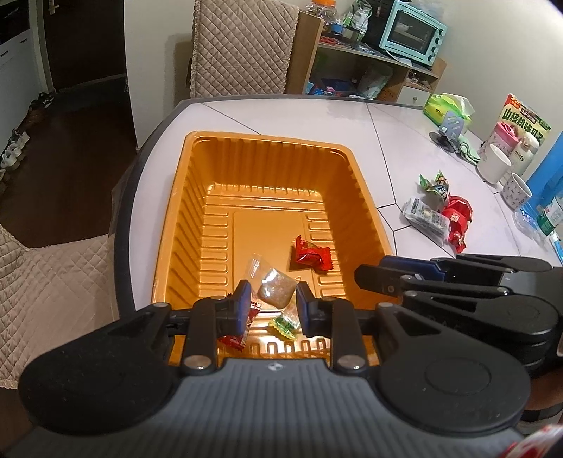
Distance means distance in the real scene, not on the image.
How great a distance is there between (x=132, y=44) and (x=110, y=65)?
152.8cm

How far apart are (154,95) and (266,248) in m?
1.27

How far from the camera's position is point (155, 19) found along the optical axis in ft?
2.74

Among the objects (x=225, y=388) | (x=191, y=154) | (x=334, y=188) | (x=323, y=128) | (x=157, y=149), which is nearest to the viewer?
(x=225, y=388)

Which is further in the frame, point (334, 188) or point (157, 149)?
point (157, 149)

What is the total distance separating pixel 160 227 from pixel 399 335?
0.933ft

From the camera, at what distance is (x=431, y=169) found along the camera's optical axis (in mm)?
494

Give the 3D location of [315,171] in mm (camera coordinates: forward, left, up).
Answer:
(350, -56, 70)

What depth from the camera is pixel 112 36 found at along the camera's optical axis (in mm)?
1618

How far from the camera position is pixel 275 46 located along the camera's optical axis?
37.45 inches

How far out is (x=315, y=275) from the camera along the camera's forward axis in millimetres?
287

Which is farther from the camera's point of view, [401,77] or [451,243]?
[401,77]

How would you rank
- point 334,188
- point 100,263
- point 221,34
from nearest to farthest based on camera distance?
point 334,188 < point 100,263 < point 221,34

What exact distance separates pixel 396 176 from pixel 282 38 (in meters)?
0.88

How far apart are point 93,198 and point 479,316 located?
60.36 inches

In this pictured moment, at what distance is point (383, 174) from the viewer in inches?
17.17

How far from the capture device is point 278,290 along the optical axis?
148 mm

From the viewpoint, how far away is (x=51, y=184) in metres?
1.17

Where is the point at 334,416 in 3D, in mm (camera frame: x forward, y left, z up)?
(42, -12, -40)

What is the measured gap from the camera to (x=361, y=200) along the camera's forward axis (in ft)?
0.94

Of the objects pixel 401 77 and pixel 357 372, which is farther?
pixel 401 77

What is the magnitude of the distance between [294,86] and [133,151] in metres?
1.05

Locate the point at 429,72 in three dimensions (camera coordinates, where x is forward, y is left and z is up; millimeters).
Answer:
(1140, -901, 870)
